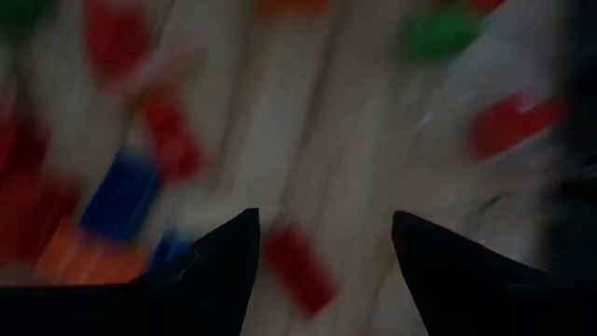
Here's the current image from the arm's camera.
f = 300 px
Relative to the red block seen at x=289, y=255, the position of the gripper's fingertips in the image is higher.
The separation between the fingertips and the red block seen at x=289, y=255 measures 0.154 metres.
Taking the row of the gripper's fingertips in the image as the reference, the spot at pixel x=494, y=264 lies below it.
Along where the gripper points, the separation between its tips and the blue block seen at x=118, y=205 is 0.108 metres.
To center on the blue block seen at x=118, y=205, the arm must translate left.
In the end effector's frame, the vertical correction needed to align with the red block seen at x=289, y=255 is 0.100 metres down.
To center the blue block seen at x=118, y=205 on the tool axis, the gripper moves 0.149 metres to the left and 0.051 metres down.
